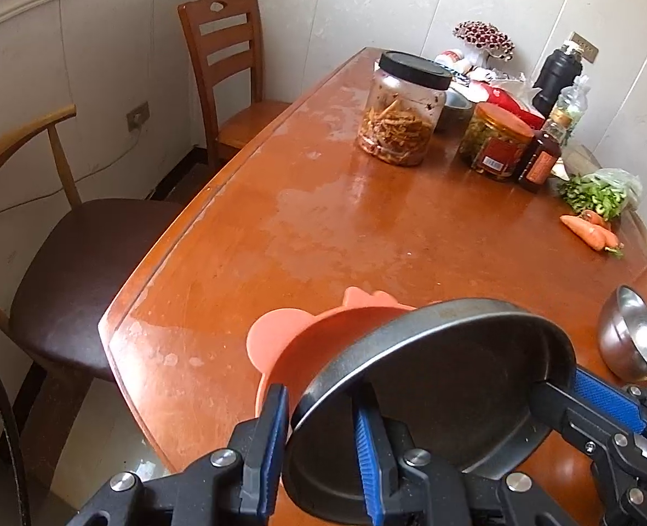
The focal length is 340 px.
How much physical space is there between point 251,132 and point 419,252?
90.9cm

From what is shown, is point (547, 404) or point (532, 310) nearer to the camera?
point (547, 404)

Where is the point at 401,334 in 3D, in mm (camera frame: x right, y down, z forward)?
(22, 20, 94)

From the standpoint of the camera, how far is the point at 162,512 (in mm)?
56

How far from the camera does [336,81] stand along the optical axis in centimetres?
62.2

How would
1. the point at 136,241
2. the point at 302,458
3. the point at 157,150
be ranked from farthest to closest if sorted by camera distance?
1. the point at 157,150
2. the point at 136,241
3. the point at 302,458

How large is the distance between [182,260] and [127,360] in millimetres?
99

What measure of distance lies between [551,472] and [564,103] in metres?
0.71

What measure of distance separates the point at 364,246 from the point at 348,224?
1.19 inches

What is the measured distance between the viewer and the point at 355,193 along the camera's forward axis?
371mm

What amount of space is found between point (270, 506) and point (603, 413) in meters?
0.13

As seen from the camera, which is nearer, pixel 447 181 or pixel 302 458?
pixel 302 458

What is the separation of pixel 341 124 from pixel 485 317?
453 mm

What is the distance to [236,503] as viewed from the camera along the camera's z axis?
62 mm

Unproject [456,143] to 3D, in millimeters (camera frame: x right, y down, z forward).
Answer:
(226, -212, 528)

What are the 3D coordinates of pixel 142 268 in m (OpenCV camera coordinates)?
(-0.156, 0.001, 0.261)

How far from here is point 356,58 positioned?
2.582 ft

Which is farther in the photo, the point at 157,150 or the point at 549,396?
the point at 157,150

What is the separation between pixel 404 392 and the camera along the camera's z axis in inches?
4.97

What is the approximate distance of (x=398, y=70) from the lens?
0.34 metres

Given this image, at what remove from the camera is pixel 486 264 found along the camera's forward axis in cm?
33.6

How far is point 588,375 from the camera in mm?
116

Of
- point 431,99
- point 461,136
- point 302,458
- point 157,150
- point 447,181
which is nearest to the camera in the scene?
point 302,458
